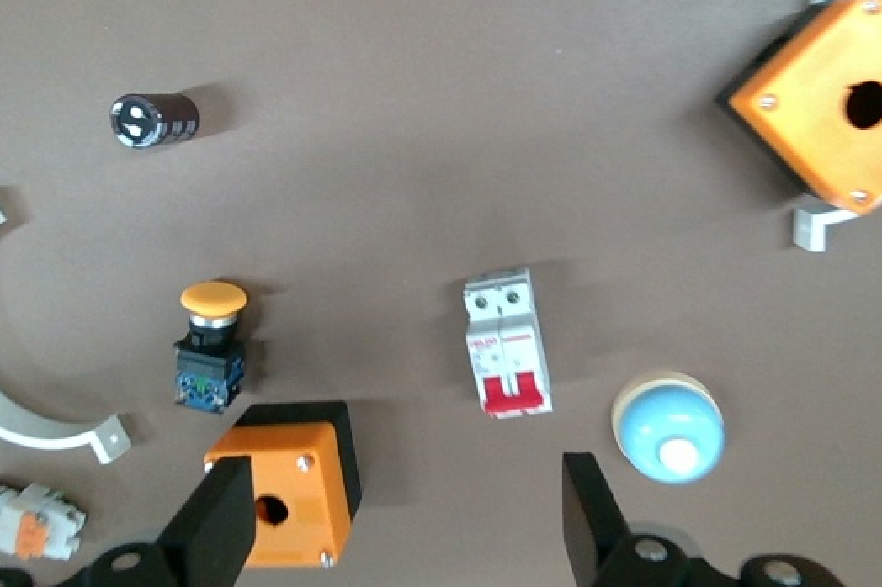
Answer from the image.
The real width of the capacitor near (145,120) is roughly 1 in.
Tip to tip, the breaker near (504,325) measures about 3 in.
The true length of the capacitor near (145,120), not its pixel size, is 2 in.
